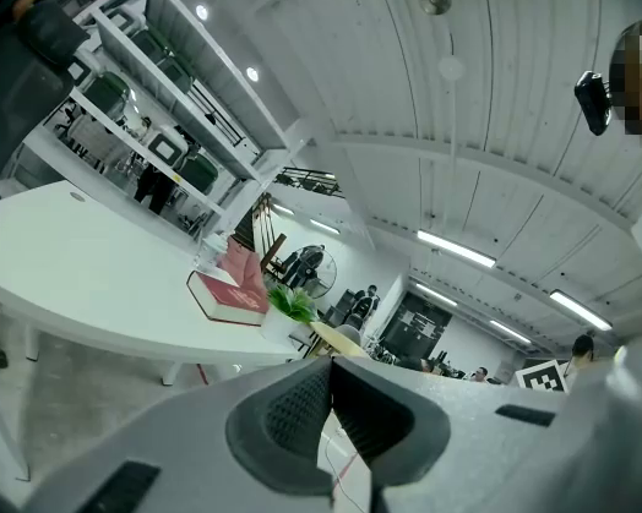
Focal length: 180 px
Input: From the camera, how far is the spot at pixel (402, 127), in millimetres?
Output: 1746 mm
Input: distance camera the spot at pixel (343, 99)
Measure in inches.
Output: 72.7 in
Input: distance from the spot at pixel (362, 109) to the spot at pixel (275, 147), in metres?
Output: 1.130 m
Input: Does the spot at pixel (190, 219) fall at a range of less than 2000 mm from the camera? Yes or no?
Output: no
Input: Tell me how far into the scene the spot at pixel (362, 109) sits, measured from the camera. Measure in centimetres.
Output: 184.3 cm
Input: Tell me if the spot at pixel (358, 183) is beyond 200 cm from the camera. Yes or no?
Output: yes
